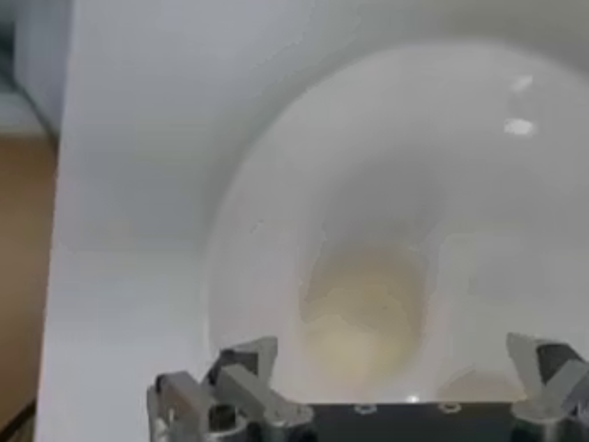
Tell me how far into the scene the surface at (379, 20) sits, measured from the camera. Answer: Approximately 372 millimeters.
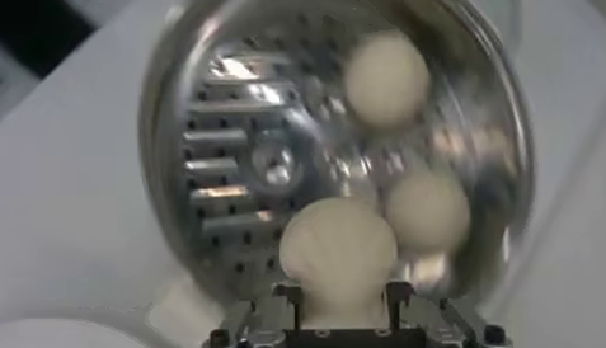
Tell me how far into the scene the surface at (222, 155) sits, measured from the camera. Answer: Approximately 339 millimeters.
